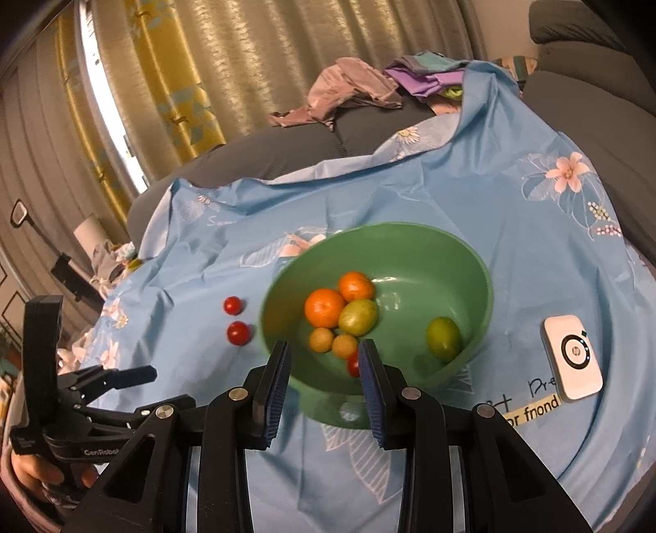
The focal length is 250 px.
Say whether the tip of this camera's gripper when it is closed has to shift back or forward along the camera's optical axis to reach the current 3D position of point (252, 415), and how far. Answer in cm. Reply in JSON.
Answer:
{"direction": "back", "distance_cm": 6.1}

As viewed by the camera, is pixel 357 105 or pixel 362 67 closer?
pixel 362 67

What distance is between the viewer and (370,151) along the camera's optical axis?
1.870 ft

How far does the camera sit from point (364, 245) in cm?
28.9

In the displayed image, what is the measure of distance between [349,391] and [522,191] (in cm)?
50.4

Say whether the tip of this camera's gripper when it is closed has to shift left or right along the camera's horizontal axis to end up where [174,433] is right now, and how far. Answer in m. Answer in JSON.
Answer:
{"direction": "left", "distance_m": 0.046}

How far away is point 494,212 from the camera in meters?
0.363

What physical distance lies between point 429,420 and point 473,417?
16mm

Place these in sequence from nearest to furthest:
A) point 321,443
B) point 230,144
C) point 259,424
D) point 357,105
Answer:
1. point 259,424
2. point 321,443
3. point 357,105
4. point 230,144

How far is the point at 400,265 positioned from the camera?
287 millimetres

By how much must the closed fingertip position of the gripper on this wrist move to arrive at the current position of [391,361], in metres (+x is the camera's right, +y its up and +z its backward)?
(0.060, -0.040, -0.099)

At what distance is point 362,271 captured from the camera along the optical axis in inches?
11.79

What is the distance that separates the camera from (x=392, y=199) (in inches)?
17.75

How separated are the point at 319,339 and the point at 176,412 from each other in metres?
0.194

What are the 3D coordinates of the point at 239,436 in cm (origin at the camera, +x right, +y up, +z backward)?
(-2.6, -4.5, -6.0)

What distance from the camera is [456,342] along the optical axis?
19.0 cm

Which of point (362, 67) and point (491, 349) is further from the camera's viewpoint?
point (362, 67)

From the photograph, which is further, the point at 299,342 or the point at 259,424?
the point at 299,342

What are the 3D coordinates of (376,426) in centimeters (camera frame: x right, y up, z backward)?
(1.6, -4.8, -7.3)

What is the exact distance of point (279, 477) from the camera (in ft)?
0.514

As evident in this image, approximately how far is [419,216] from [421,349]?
10.23 inches

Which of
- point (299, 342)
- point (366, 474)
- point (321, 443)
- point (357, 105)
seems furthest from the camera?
point (357, 105)

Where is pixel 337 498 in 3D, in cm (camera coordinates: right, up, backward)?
(0.8, -16.8, -14.2)

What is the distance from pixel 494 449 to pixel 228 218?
71.1 cm

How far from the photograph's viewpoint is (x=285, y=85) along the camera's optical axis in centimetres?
80.6

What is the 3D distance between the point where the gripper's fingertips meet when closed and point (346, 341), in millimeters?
111

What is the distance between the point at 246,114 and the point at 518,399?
1183 mm
